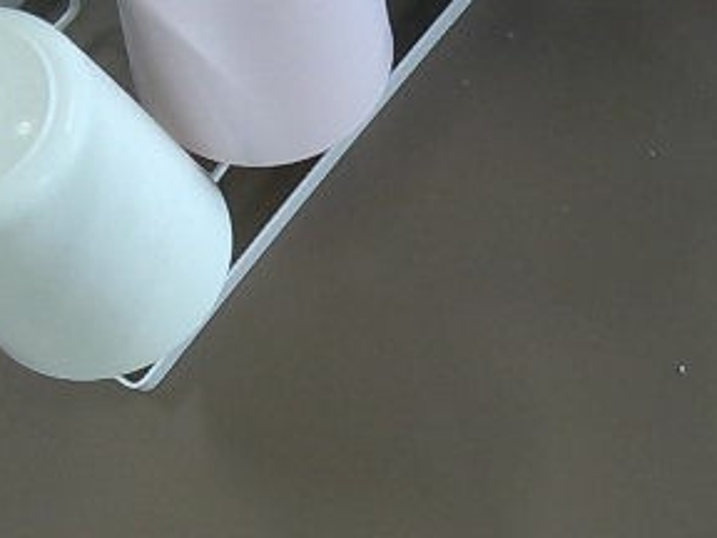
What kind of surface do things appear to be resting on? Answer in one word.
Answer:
Tabletop
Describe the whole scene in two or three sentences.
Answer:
Two pale cups, one whitish with a green tint and one light pink, rest upside down on a white wire rack in the upper left. The rest of the view is a plain, dark grey-brown surface with a few tiny light specks on it.
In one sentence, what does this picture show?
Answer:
It shows a white wire rack holding two pale, upturned cups on a plain brownish surface.
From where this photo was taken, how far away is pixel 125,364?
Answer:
0.315 metres
